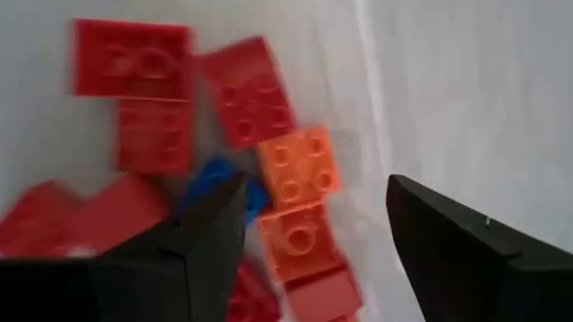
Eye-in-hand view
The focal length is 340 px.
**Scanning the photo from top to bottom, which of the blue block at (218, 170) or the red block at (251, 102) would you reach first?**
The red block.

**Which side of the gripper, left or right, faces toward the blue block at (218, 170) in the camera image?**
Left.

